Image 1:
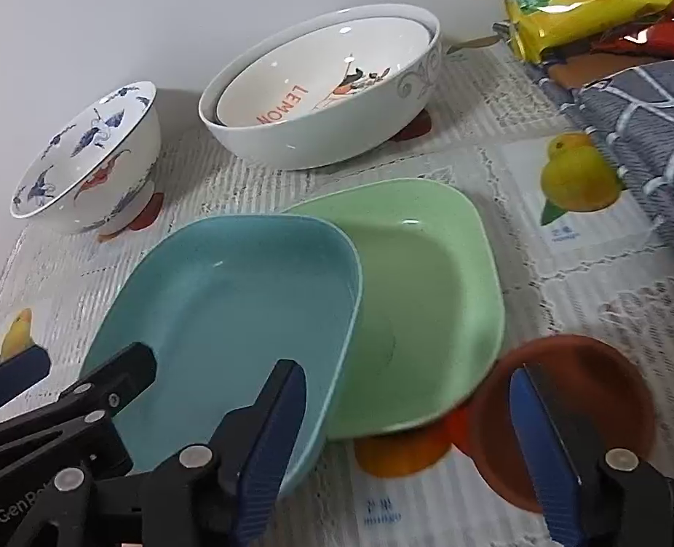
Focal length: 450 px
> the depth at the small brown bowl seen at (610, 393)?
about 14.5 cm
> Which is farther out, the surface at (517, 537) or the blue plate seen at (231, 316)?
the blue plate seen at (231, 316)
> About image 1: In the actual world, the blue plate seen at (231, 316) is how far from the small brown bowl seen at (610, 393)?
about 17.9 cm
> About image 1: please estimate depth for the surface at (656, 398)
about 15.6 cm
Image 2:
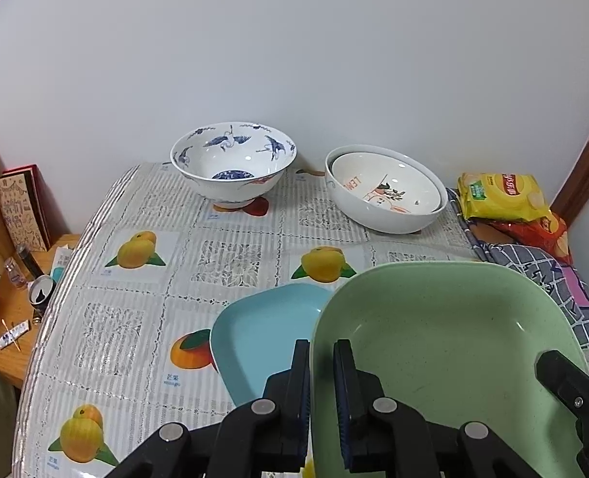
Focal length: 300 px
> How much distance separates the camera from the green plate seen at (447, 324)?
about 13.6 cm
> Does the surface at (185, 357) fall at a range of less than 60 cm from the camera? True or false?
true
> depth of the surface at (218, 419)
about 22.7 cm
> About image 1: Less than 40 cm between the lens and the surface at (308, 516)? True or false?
true
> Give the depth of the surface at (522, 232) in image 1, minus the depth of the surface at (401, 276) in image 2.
9.7 cm
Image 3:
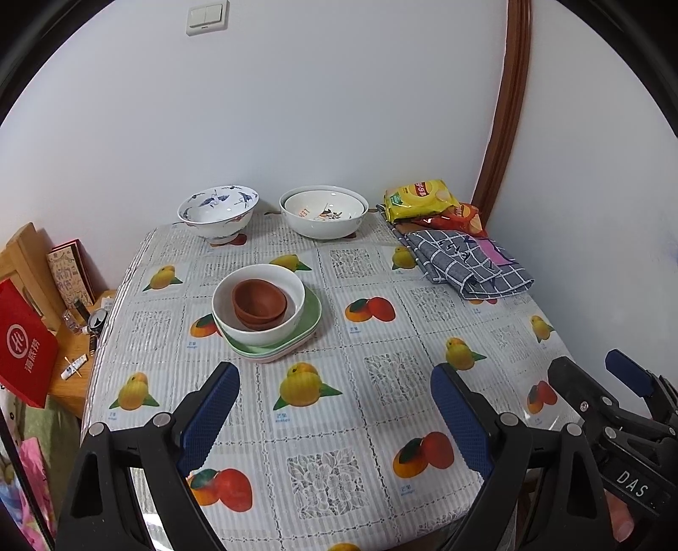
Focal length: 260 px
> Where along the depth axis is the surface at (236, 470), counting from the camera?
about 23.0 cm
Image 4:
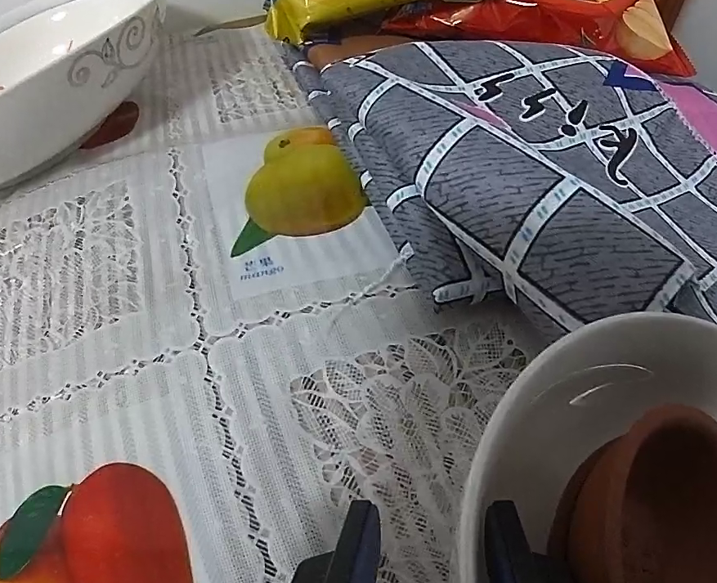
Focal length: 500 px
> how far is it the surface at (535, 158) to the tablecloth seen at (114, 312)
about 15.7 cm
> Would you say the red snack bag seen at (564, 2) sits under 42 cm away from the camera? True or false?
true
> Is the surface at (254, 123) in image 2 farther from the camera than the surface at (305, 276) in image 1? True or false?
true
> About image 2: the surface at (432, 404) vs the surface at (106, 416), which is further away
the surface at (106, 416)
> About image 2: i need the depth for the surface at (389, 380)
about 12.0 cm
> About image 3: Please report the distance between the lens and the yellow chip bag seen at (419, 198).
about 58.5 cm
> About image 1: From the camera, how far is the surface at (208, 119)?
about 31.6 cm
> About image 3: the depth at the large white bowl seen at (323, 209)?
about 62.1 cm
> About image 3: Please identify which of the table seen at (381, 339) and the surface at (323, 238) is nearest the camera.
the table seen at (381, 339)
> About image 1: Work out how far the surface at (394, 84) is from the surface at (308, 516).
about 24.0 cm
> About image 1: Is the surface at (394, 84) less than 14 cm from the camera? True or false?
false
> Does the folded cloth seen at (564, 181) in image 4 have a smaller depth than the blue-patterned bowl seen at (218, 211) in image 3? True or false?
true
